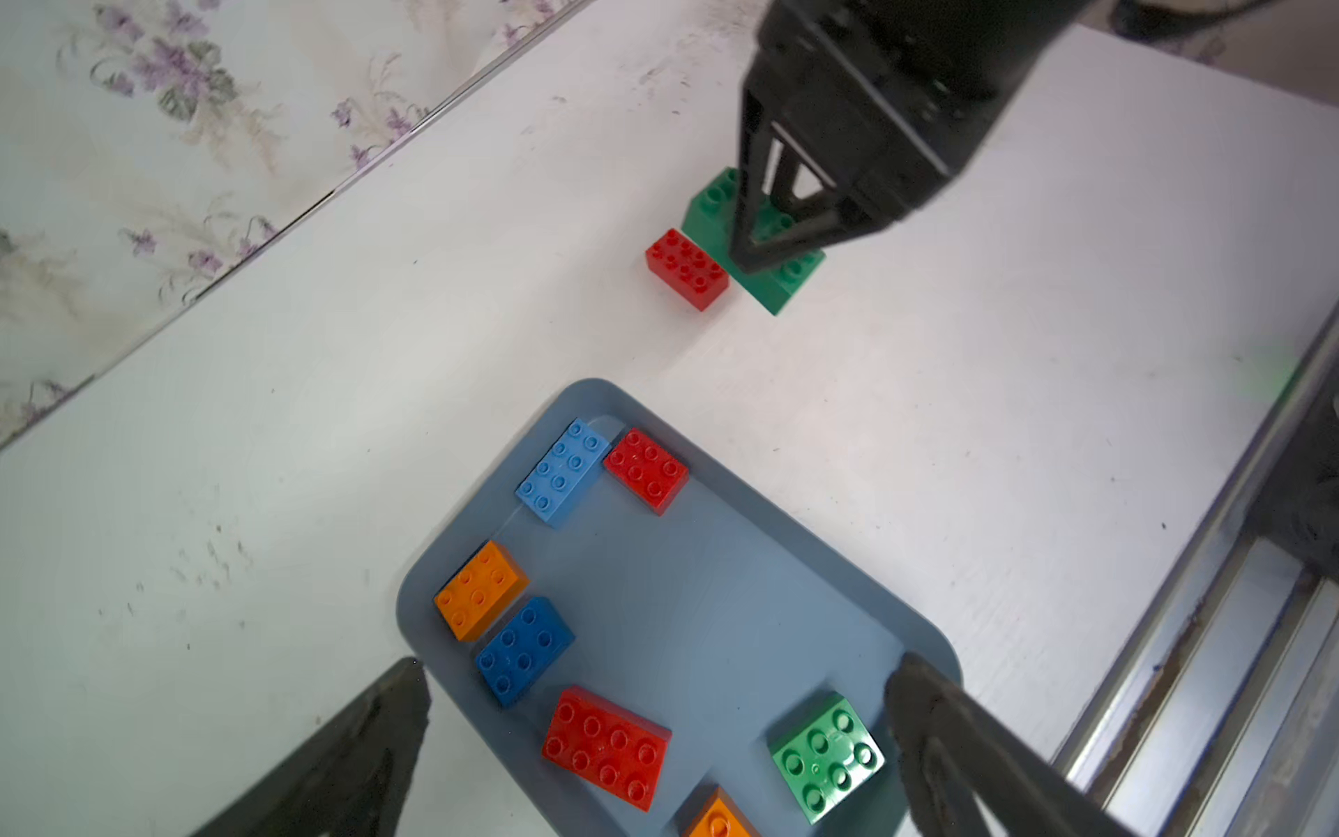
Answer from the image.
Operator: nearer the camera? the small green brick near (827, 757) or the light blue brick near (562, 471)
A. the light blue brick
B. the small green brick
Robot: B.
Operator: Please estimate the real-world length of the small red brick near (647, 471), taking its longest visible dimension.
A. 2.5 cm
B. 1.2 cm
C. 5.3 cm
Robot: C.
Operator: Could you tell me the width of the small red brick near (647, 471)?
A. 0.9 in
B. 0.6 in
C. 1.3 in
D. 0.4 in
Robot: C.
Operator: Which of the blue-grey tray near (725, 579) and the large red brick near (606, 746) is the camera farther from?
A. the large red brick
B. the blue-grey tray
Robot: B.
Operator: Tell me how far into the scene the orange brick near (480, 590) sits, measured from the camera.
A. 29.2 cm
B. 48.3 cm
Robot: A.
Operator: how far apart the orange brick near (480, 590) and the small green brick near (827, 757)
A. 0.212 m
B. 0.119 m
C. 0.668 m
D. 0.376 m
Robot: A.
